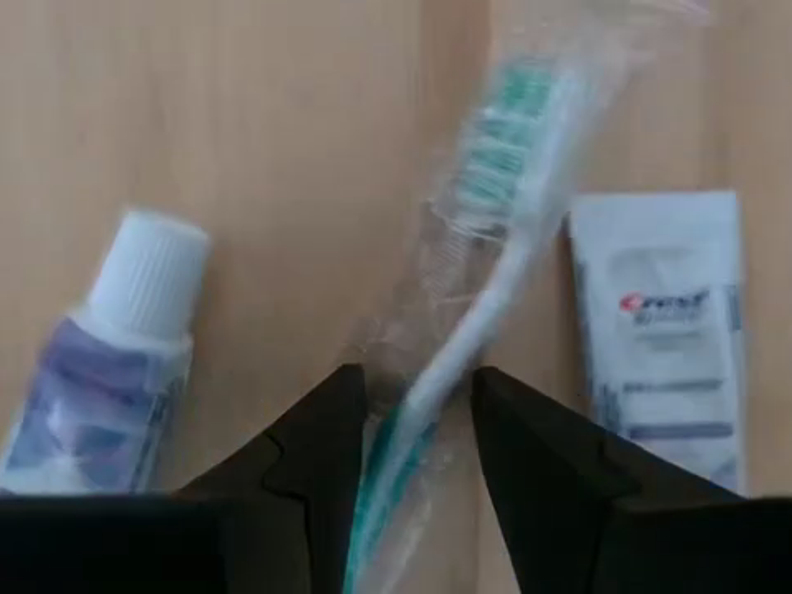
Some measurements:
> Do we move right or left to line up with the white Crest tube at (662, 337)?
Right
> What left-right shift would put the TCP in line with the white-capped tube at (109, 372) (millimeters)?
52 mm to the left
